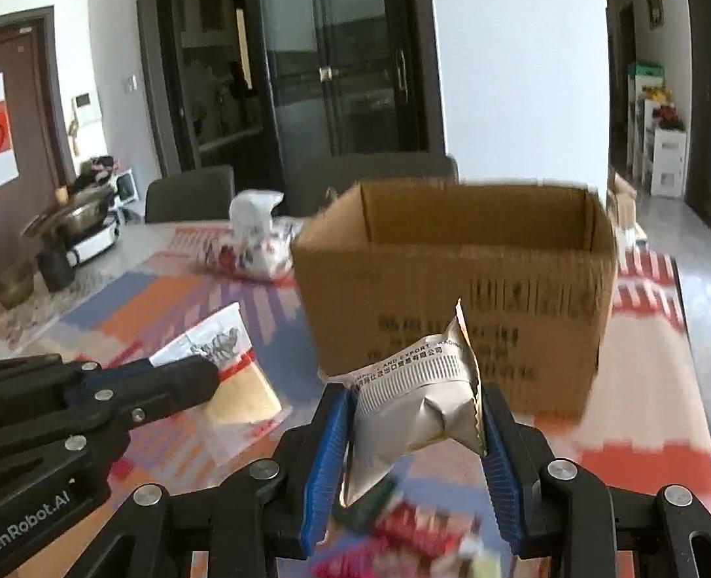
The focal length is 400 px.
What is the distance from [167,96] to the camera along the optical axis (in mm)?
1851

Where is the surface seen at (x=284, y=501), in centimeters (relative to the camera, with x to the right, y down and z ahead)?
(-1.5, 4.1, 7.0)

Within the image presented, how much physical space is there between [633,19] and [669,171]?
2335mm

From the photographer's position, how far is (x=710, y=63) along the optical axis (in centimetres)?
175.5

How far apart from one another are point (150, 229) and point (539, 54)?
131.9 centimetres

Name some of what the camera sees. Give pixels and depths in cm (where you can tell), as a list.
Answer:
- box (458, 291)
- silver pouch (416, 404): 10.5 cm

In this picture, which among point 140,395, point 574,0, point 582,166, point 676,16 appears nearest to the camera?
point 140,395

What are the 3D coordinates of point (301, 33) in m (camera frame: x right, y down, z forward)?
(-0.260, -1.060, 1.442)

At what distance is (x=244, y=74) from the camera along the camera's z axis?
10.223 ft

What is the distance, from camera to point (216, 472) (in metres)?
0.293

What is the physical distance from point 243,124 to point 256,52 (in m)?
1.719

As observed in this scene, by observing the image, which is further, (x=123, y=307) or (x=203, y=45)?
(x=203, y=45)

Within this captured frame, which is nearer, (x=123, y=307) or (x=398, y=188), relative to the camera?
(x=398, y=188)

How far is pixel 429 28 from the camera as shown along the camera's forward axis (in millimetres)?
1156

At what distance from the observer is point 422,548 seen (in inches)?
7.95

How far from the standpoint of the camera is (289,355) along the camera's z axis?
0.419 m

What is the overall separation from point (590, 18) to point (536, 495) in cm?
143.8

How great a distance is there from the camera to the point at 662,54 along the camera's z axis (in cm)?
248.8
